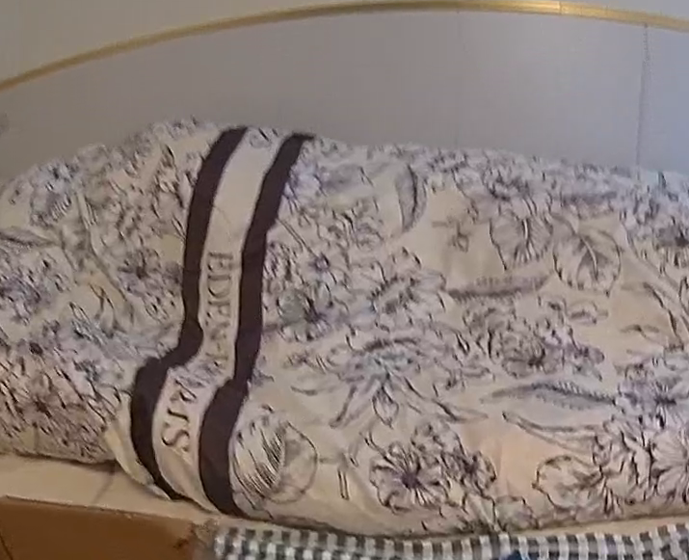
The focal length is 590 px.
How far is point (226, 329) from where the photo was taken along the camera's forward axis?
2.532 ft

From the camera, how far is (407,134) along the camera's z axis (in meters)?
1.219

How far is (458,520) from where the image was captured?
19.44 inches

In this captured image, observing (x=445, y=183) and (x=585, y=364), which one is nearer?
(x=585, y=364)

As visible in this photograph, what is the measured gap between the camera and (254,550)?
51.4 cm

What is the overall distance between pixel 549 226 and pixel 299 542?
50.3 centimetres

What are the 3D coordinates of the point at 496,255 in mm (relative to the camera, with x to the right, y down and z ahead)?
(194, -34, 754)

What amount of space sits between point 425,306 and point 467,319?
0.059 meters

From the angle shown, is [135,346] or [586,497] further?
[135,346]

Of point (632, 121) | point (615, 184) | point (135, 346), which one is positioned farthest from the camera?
point (632, 121)

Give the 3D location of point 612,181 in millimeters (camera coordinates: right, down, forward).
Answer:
(369, -153, 781)

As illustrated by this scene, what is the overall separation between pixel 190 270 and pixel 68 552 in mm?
468

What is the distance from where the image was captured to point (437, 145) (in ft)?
3.974

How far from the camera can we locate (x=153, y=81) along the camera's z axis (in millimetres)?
1297

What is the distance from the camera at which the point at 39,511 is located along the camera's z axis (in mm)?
378

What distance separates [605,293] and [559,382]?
17.1 centimetres

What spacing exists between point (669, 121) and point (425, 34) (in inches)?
21.14

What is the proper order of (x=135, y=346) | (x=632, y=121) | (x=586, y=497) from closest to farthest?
(x=586, y=497) → (x=135, y=346) → (x=632, y=121)

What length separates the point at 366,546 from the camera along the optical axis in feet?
1.667

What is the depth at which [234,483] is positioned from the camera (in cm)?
54.0

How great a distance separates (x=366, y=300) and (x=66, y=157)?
62.2 centimetres

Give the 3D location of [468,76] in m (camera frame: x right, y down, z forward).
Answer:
(0.234, -0.427, 1.163)

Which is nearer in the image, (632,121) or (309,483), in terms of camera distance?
(309,483)
